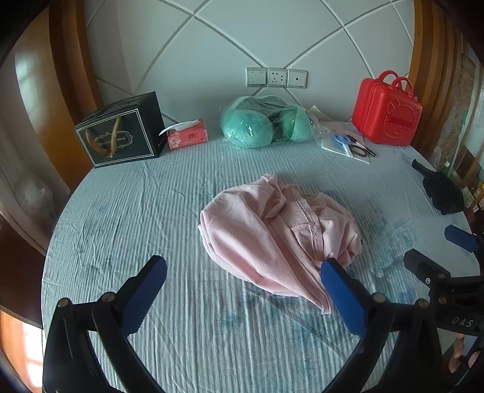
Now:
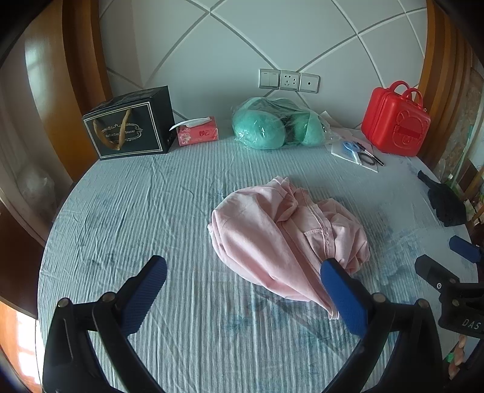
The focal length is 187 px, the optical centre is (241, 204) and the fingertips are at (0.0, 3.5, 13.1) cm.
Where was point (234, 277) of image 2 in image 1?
[225, 275]
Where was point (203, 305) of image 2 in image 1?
[197, 304]
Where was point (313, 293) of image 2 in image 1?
[301, 288]
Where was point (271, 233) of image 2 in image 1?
[258, 230]
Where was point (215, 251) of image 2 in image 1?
[206, 250]
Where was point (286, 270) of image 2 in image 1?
[273, 266]
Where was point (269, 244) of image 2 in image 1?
[256, 241]
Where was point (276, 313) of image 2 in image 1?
[268, 309]
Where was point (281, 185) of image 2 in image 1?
[268, 182]
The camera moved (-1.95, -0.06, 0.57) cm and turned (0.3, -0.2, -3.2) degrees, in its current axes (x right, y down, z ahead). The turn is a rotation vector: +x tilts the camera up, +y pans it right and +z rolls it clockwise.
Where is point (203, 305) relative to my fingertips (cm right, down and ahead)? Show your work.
Match in image 1: (197, 304)
Lens distortion: too large to triangulate
Depth ≈ 25.1 cm
Right of the camera ≈ -5.7 cm
Down from the camera ≈ 15.4 cm
From the fingertips = (right, down, depth) - fingertips = (-5.7, 15.4, 25.1) - (0.0, 3.5, 13.1) = (-5.7, 11.9, 12.0) cm
Would closing now pinch that exact spot? no
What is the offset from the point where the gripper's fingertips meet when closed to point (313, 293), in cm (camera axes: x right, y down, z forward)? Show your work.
Match in image 1: (301, 288)
Lens distortion: too large to triangulate
Depth ≈ 19.7 cm
Right of the camera ≈ 8.8 cm
Down from the camera ≈ 10.8 cm
From the fingertips = (right, down, depth) - fingertips = (8.8, 10.8, 19.7) - (0.0, 3.5, 13.1) = (8.8, 7.3, 6.6) cm
Would closing now pinch that exact spot? no
